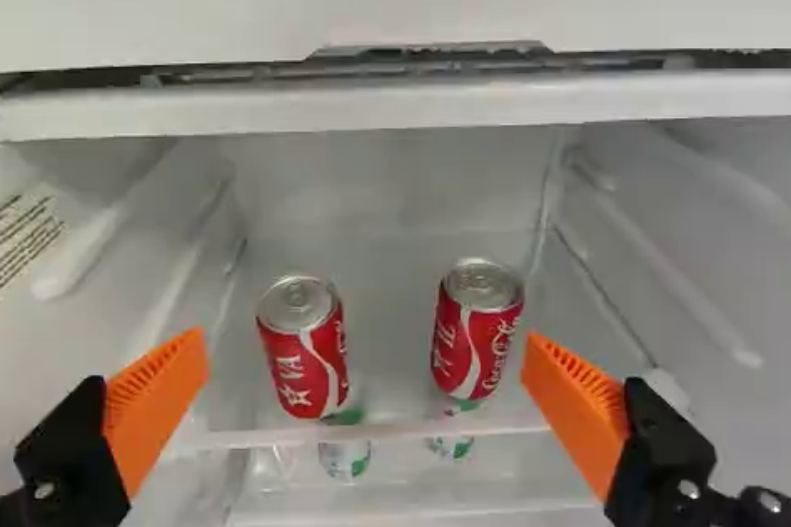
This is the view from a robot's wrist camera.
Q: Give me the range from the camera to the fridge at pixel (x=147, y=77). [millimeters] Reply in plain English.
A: The fridge at pixel (x=147, y=77) is at a depth of 146 millimeters.
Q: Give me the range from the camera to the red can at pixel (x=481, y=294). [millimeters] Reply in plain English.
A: The red can at pixel (x=481, y=294) is at a depth of 264 millimeters.
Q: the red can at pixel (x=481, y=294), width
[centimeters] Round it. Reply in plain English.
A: The red can at pixel (x=481, y=294) is roughly 5 centimeters across.
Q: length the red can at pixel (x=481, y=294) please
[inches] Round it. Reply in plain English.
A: The object referred to as the red can at pixel (x=481, y=294) is roughly 4 inches long.
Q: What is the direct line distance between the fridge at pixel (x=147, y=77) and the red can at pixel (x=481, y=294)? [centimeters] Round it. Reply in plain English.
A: Going straight from the fridge at pixel (x=147, y=77) to the red can at pixel (x=481, y=294) covers 22 centimeters.
